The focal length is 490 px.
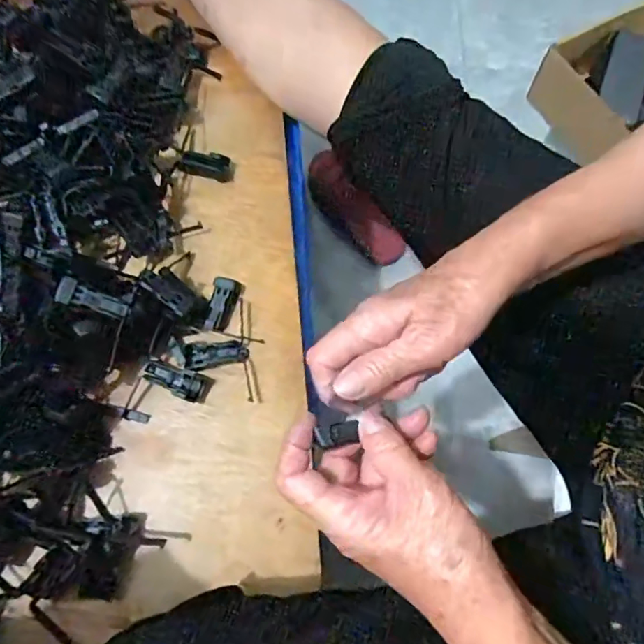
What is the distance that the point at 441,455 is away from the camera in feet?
2.251

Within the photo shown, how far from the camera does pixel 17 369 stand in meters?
0.359

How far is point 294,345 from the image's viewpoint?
0.399 metres

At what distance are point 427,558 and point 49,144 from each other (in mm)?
406

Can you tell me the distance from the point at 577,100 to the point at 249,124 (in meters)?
0.409

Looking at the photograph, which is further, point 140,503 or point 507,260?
point 140,503

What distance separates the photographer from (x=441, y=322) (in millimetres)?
266

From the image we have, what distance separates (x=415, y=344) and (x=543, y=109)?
0.519 m

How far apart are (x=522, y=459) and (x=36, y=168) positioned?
651mm

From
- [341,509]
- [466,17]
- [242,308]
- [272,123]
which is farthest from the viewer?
[466,17]

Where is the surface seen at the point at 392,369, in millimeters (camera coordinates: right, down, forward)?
(39, 26, 273)

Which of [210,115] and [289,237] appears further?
[210,115]

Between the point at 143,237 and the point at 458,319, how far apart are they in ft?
0.939

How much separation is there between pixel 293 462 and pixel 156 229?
10.17 inches

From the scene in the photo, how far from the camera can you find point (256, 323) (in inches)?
16.15

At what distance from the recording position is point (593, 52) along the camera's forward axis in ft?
1.841

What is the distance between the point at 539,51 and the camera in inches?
34.81

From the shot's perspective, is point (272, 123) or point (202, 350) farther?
point (272, 123)

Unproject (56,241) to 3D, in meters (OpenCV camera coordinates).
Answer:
(-0.210, -0.064, 0.390)

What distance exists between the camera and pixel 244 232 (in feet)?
1.439

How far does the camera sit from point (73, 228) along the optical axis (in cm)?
40.1

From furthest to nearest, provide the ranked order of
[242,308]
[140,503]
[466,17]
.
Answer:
[466,17]
[242,308]
[140,503]

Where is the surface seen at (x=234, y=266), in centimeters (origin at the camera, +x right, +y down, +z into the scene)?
(-7.6, -4.8, 42.8)
